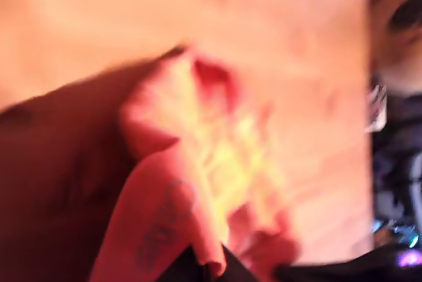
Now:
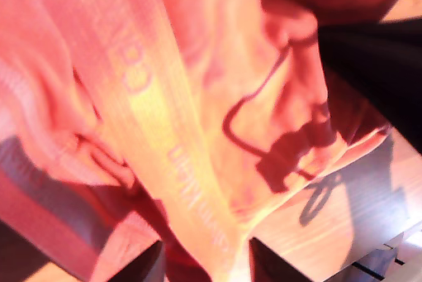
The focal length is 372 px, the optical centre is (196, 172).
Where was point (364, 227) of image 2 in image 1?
out of view
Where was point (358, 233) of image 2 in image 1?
out of view
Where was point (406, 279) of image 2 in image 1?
out of view
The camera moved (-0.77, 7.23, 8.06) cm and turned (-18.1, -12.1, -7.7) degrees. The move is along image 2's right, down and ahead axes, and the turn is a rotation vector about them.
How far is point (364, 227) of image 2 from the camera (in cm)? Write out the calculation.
In image 1: out of view, so can't triangulate
Depth: about 33.6 cm
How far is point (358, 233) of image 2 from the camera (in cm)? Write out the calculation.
In image 1: out of view, so can't triangulate
Depth: about 33.4 cm
